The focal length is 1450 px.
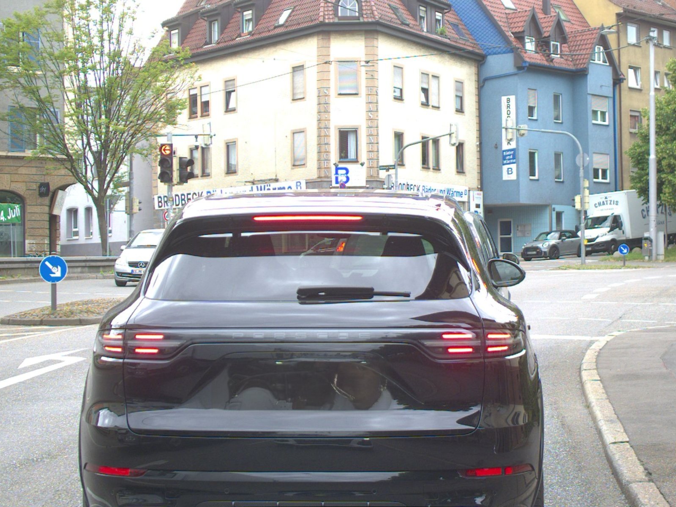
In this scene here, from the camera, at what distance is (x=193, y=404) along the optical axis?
5.65 m

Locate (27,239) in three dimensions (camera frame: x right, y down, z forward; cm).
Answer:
(-1019, -45, 4749)

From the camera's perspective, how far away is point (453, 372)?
5.58m

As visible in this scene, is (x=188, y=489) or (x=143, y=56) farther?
(x=143, y=56)

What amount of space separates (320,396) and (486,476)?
70cm

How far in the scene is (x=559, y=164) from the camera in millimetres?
79433

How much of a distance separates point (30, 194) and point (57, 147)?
26.5 feet

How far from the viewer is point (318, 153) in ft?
229

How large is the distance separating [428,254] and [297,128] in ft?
217

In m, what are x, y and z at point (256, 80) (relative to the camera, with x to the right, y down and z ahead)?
(-4.17, -8.77, 74.06)

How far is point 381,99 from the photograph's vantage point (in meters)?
69.0

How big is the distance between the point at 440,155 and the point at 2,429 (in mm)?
63839

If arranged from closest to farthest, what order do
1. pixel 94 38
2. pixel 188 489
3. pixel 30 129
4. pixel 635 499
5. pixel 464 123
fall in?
pixel 188 489 < pixel 635 499 < pixel 94 38 < pixel 30 129 < pixel 464 123

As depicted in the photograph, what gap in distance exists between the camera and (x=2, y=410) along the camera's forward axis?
1157 cm

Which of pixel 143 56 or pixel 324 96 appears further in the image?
pixel 324 96

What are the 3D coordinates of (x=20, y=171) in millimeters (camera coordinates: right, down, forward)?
(-12371, -3174, 56468)

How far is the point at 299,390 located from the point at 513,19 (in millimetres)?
74611

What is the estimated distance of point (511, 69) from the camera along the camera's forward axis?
257 feet

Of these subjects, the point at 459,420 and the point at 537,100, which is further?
the point at 537,100

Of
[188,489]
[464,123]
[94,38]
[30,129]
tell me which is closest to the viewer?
[188,489]

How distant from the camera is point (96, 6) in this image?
50064mm

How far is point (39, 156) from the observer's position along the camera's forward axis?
50.0 metres

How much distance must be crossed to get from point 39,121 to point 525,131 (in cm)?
2089
